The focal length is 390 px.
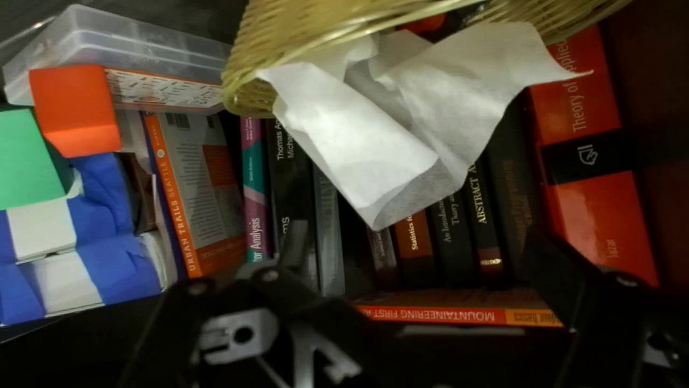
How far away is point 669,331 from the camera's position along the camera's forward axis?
111 millimetres

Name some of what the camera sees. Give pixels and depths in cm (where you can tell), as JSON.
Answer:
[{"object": "woven basket", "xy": [253, 69], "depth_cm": 18.4}, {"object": "blue-and-white package", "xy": [81, 242], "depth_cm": 35.0}, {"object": "crumpled white tissue", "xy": [366, 134], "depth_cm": 18.5}, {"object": "red block", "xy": [76, 108], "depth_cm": 21.8}, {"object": "clear plastic case", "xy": [134, 43]}]

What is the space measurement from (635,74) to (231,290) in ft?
0.881

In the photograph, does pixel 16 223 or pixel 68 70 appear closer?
pixel 68 70

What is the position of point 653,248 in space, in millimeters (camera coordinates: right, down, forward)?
(212, 38, 271)

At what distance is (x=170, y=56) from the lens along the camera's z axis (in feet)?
0.823

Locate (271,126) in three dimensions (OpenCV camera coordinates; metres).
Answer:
(-0.068, -0.063, 0.366)

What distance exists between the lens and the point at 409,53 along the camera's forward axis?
204 millimetres

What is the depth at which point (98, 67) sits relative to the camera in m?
0.224

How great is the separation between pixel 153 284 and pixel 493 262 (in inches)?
11.53

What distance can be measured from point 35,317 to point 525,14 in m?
0.490

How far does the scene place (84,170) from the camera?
34.3 centimetres

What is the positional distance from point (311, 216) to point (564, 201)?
206 mm

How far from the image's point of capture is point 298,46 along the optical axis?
0.552ft

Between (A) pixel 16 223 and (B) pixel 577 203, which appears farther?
(A) pixel 16 223

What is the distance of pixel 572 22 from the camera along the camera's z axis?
23.6 cm

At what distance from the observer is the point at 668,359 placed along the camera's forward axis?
0.371 ft
